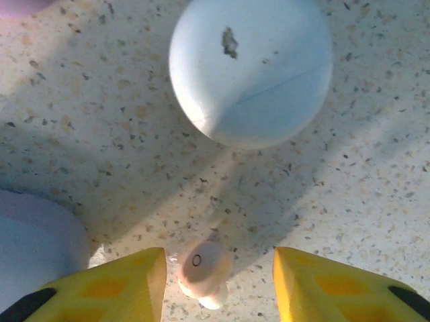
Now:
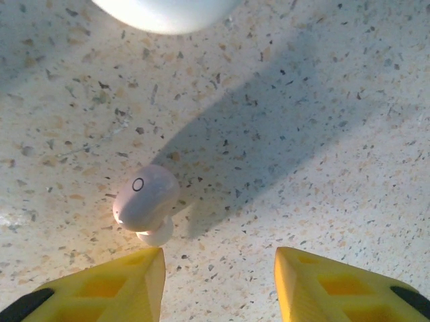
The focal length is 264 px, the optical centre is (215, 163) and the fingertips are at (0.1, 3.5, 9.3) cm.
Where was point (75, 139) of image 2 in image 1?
[181, 219]
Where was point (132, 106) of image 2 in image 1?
[222, 194]
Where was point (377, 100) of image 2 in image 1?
out of view
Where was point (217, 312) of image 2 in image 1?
out of view
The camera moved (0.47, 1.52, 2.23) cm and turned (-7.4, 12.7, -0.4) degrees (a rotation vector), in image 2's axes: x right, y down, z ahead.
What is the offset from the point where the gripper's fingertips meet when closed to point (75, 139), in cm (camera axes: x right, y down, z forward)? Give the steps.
Same point in image 1: (181, 219)
Lens distortion: small
Without the rotation = (181, 219) rotated by (7.4, -12.7, 0.4) degrees = (120, 186)
Parallax in y = 186 − 139 = 47 px
Pixels from centre = 186 − 163 = 23 px
Depth = (focal length × move down − pixels from centre × move ahead) ÷ parallax = (264 × 1.52 − 23 × 2.23) ÷ 47 = (401.28 − 51.29) ÷ 47 = 349.99 ÷ 47 = 7.4 cm
Right of the camera = (x − centre x) × depth ÷ focal length = (75 − 215) × 7.4 ÷ 264 = -3.9 cm
Down from the camera = (y − centre y) × depth ÷ focal length = (139 − 163) × 7.4 ÷ 264 = -0.7 cm
Offset = (right, down, depth) − fingertips = (-3.9, -0.7, 7.4) − (0.1, 3.5, 9.3) = (-4.0, -4.2, -1.9) cm
Between the fingers? no
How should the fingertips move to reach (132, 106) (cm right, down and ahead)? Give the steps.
Same point in image 1: (222, 194)
Lens distortion: small
Without the rotation = (222, 194) rotated by (7.4, -12.7, 0.4) degrees = (163, 160)
Parallax in y = 160 − 106 = 54 px
Pixels from centre = 160 − 163 = -3 px
Depth = (focal length × move down − pixels from centre × move ahead) ÷ parallax = (264 × 1.52 − (-3) × 2.23) ÷ 54 = (401.28 − (-6.69)) ÷ 54 = 407.97 ÷ 54 = 7.6 cm
Right of the camera = (x − centre x) × depth ÷ focal length = (132 − 215) × 7.6 ÷ 264 = -2.4 cm
Down from the camera = (y − centre y) × depth ÷ focal length = (106 − 163) × 7.6 ÷ 264 = -1.6 cm
Offset = (right, down, depth) − fingertips = (-2.4, -1.6, 7.6) − (0.1, 3.5, 9.3) = (-2.5, -5.1, -1.7) cm
Between the fingers? no
